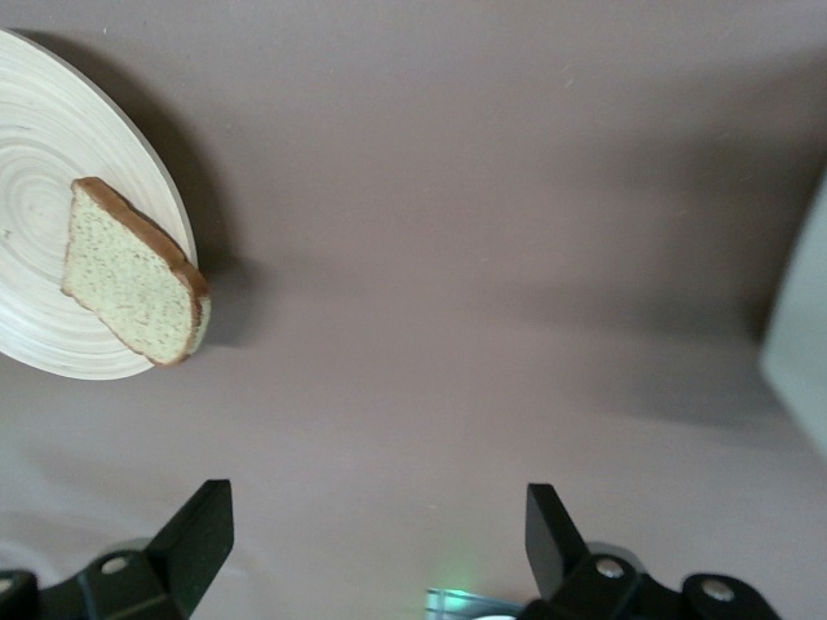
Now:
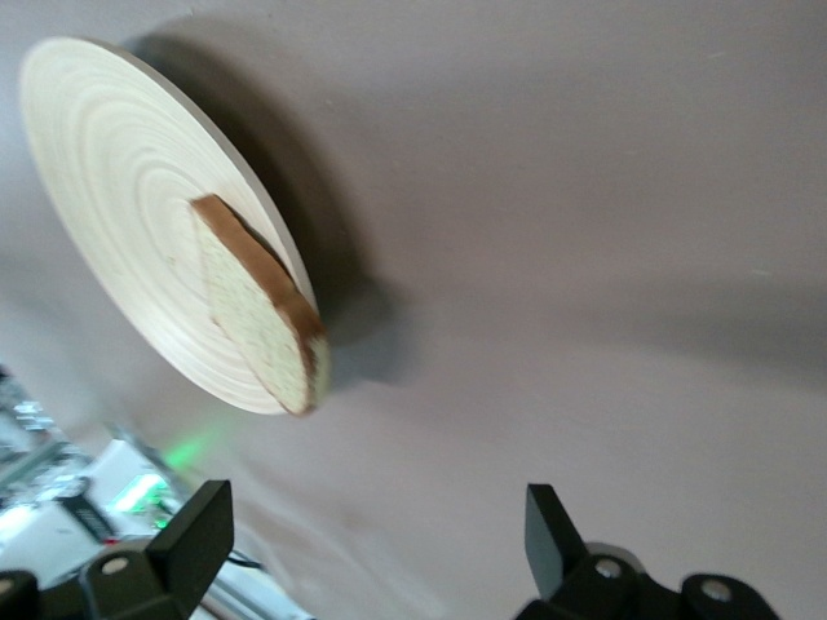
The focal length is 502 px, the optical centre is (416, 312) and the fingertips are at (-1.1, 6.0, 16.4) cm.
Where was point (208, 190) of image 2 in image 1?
[89, 173]
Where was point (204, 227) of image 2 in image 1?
[89, 204]
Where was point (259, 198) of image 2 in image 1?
[167, 183]
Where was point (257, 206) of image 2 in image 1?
[161, 190]
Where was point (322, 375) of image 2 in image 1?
[202, 327]
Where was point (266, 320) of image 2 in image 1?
[155, 283]
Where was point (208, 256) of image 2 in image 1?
[82, 229]
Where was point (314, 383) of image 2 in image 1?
[197, 333]
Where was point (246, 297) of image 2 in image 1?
[131, 265]
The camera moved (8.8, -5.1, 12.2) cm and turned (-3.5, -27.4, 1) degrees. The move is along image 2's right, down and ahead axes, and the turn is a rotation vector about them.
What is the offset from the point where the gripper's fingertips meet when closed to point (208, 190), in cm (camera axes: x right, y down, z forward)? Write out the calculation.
In image 1: (89, 173)
Lens distortion: small
Corrected for the turn = (89, 173) rotated by (3.5, 27.4, -1) degrees = (361, 167)
Shift in x = 361 − 208 = 153 px
Pixels from centre = 361 − 416 = -55 px
Depth = (focal length × move right − pixels from centre × move ahead) ÷ shift = (502 × 8.8 − (-55) × 12.2) ÷ 153 = (4417.6 − (-671)) ÷ 153 = 5088.6 ÷ 153 = 33.3 cm
Right of the camera = (x − centre x) × depth ÷ focal length = (208 − 416) × 33.3 ÷ 502 = -13.8 cm
Down from the camera = (y − centre y) × depth ÷ focal length = (190 − 312) × 33.3 ÷ 502 = -8.1 cm
Offset = (right, down, depth) − fingertips = (-13.8, -8.1, 33.3) − (-1.1, 6.0, 16.4) = (-12.7, -14.1, 16.9) cm
Would the fingertips close on that exact spot? no
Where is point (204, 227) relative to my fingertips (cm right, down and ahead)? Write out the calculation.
In image 1: (89, 204)
Lens distortion: small
Corrected for the turn = (89, 204) rotated by (3.5, 27.4, -1) degrees = (362, 194)
Shift in x = 362 − 204 = 158 px
Pixels from centre = 362 − 416 = -54 px
Depth = (focal length × move right − pixels from centre × move ahead) ÷ shift = (502 × 8.8 − (-54) × 12.2) ÷ 158 = (4417.6 − (-658.8)) ÷ 158 = 5076.4 ÷ 158 = 32.1 cm
Right of the camera = (x − centre x) × depth ÷ focal length = (204 − 416) × 32.1 ÷ 502 = -13.6 cm
Down from the camera = (y − centre y) × depth ÷ focal length = (227 − 312) × 32.1 ÷ 502 = -5.4 cm
Offset = (right, down, depth) − fingertips = (-13.6, -5.4, 32.1) − (-1.1, 6.0, 16.4) = (-12.5, -11.4, 15.7) cm
Would the fingertips close on that exact spot? no
